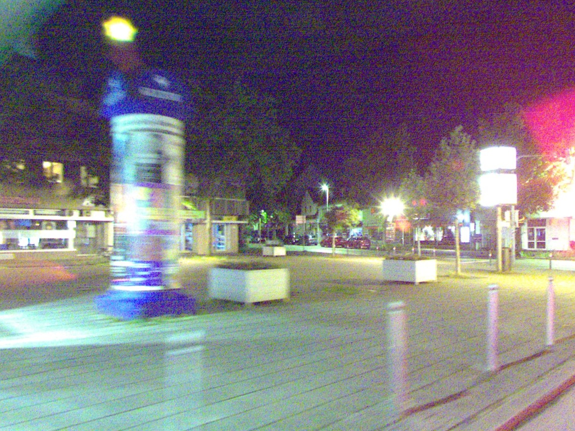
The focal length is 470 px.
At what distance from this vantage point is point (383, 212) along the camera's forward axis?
55974mm

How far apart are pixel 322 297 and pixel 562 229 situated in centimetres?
4164

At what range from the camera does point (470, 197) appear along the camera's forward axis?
56.9 ft

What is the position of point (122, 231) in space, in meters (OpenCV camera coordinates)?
(-2.85, 0.26, 7.82)

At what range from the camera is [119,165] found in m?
7.95

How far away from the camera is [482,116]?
42923mm

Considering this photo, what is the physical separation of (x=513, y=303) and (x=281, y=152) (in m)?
18.4

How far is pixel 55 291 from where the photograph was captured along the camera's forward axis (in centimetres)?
1107

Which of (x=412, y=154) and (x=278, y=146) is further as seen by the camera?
(x=412, y=154)

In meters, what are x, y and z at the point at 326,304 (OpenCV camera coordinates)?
(0.77, 1.75, 9.63)

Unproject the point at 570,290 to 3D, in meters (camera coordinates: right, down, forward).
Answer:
(7.31, 1.89, 13.04)

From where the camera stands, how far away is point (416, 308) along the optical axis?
9.40 metres

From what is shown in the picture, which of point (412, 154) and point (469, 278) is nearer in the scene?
point (469, 278)

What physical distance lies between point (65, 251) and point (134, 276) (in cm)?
2466

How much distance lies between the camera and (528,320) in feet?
27.3

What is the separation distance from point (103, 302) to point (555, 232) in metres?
46.5

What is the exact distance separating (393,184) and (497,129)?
11608 mm

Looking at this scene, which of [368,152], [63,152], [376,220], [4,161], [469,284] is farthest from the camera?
[376,220]

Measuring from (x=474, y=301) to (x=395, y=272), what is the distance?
4.76 m

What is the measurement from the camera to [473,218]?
51.1 meters

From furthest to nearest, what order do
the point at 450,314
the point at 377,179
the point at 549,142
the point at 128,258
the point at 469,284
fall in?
1. the point at 377,179
2. the point at 549,142
3. the point at 469,284
4. the point at 450,314
5. the point at 128,258

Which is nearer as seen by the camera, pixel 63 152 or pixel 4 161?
pixel 4 161

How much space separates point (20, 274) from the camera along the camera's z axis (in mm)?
16268
